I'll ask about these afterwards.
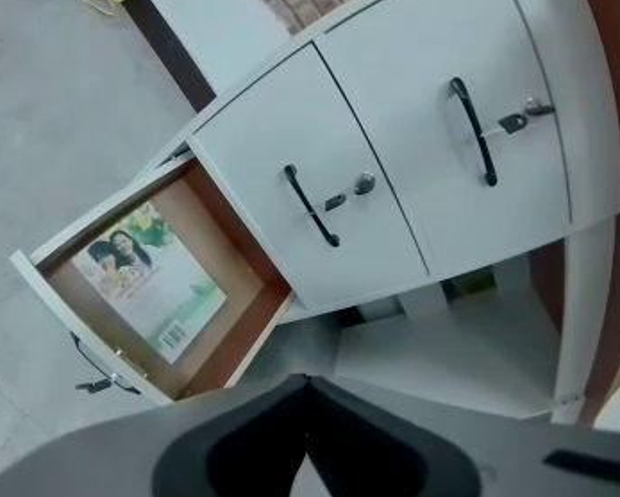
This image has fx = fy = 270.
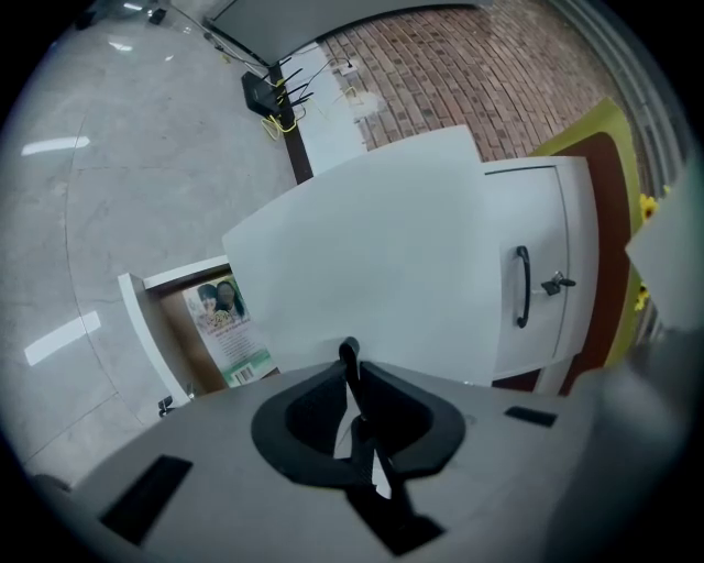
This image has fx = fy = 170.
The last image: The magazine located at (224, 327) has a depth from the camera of 0.25 meters.
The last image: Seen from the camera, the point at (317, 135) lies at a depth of 0.62 meters.
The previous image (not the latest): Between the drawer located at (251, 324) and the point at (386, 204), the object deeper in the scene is the drawer located at (251, 324).
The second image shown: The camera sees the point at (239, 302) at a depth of 0.27 meters.
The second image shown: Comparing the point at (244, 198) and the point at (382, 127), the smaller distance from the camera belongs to the point at (244, 198).
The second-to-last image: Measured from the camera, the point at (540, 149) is 0.22 meters away.
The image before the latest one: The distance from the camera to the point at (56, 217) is 0.34 meters.
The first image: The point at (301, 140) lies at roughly 0.28 meters from the camera.
